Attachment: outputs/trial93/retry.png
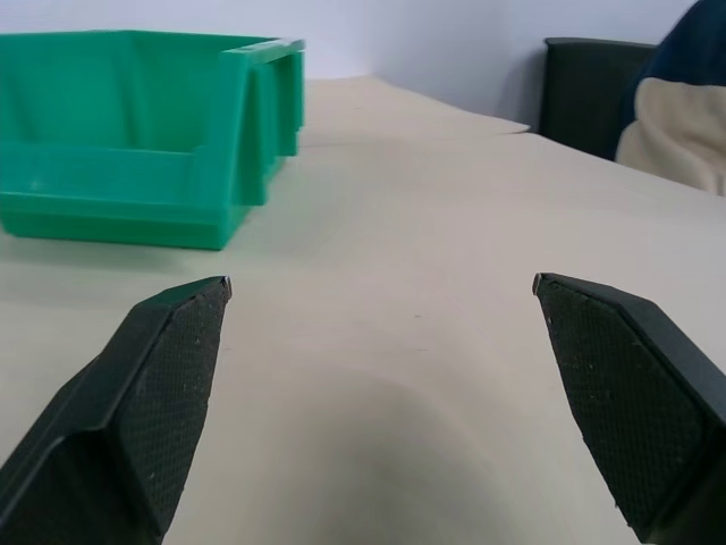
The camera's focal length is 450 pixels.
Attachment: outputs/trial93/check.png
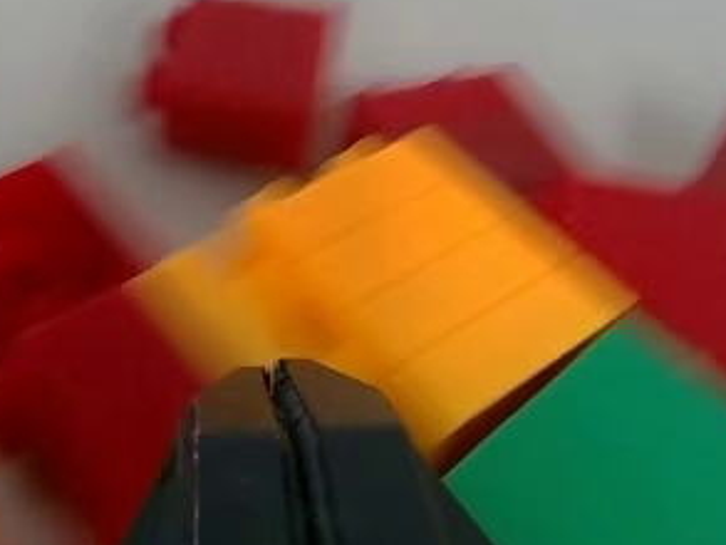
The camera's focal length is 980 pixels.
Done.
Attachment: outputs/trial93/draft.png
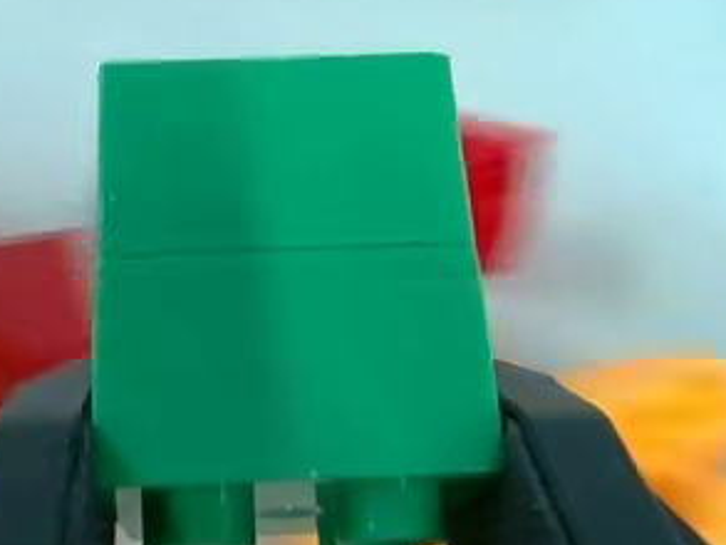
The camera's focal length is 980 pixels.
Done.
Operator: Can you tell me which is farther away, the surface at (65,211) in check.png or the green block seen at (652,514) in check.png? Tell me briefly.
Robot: the surface at (65,211) in check.png
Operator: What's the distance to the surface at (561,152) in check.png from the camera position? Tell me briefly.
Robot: Maybe 160 mm.
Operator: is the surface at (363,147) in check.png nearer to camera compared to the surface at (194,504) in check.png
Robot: no
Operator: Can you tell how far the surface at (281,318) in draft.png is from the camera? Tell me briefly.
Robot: Maybe 83 mm.
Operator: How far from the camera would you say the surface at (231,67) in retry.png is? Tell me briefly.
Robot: It's about 190 mm away.
